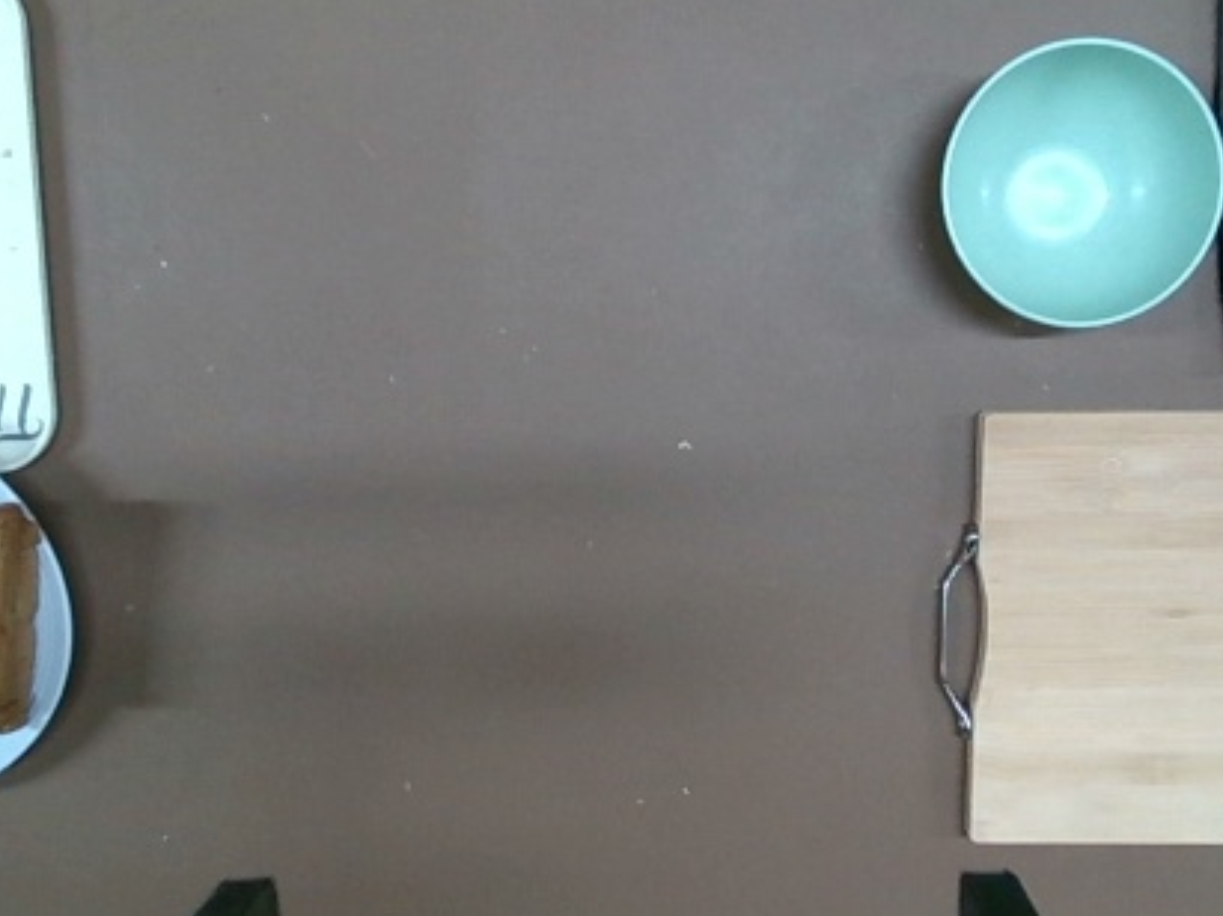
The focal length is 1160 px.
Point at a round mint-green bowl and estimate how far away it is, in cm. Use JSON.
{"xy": [1087, 171], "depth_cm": 57.5}
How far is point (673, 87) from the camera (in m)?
0.587
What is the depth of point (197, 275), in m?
0.606
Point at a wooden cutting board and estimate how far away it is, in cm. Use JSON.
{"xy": [1206, 646], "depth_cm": 61.1}
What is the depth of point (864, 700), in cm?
63.0
